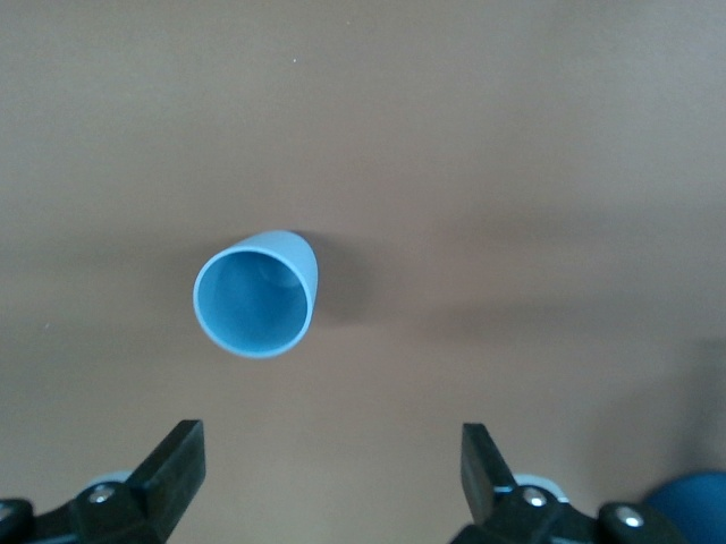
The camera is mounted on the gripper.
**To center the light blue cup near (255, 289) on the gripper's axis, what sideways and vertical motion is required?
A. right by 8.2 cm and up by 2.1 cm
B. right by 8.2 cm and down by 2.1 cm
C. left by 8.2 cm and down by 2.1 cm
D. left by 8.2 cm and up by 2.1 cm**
D

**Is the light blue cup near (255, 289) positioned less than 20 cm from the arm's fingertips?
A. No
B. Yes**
A

